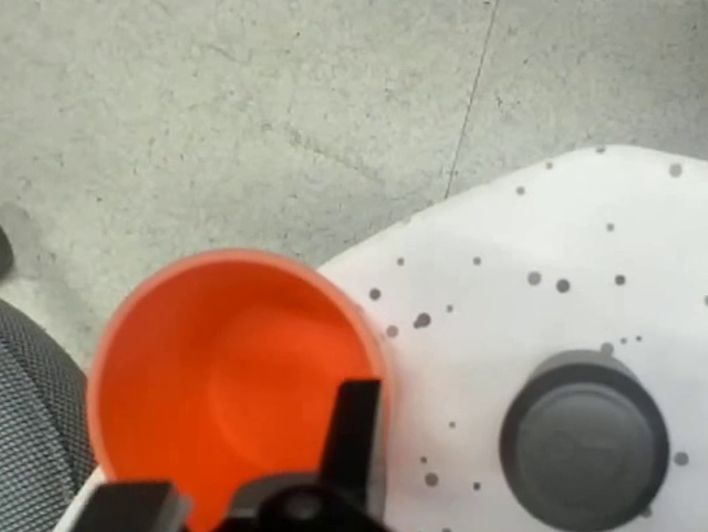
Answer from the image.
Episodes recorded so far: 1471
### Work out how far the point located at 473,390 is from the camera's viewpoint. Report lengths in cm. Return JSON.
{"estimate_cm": 19.9}

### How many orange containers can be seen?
One

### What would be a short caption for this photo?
Gripper above a container beside a speckled surface

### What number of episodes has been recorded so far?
1471 episodes

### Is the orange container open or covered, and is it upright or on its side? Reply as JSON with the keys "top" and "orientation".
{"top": "open", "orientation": "upright"}

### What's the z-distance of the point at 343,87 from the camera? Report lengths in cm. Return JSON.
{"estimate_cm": 76.2}

